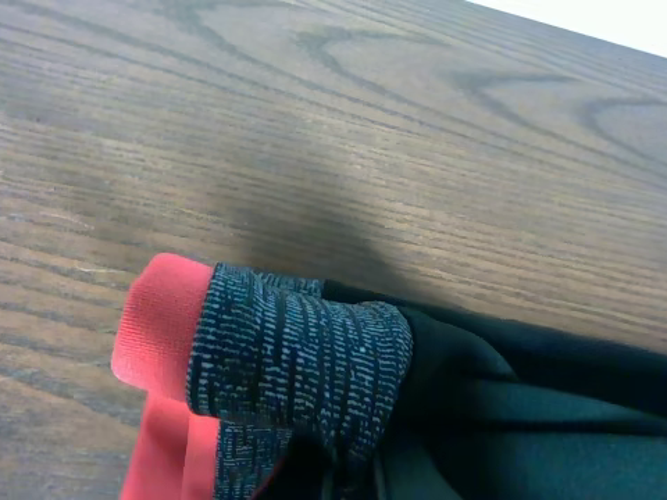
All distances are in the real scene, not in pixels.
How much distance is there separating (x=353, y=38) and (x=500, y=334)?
0.21 m

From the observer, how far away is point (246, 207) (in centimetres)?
22.6

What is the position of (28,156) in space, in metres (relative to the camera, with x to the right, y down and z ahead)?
(-0.144, -0.044, 0.215)

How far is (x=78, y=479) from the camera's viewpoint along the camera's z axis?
16.0 cm

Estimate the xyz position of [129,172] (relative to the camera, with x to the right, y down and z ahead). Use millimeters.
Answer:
(-99, -38, 222)

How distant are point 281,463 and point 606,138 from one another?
0.34 metres

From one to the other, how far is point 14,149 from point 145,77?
0.251ft

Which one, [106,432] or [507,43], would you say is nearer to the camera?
[106,432]

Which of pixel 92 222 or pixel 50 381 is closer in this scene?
pixel 50 381

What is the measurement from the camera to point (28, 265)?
19.1 cm

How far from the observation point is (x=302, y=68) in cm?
28.1

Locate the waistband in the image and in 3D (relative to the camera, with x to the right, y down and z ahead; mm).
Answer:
[299,375], at (-6, 23, 83)

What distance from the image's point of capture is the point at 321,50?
0.960ft

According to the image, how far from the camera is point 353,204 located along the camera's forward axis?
0.24 m

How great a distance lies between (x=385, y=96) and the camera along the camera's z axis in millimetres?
285

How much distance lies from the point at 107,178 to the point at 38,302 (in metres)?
0.07

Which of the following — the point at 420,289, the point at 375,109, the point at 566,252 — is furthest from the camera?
the point at 375,109

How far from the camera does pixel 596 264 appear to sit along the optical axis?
25.8 centimetres
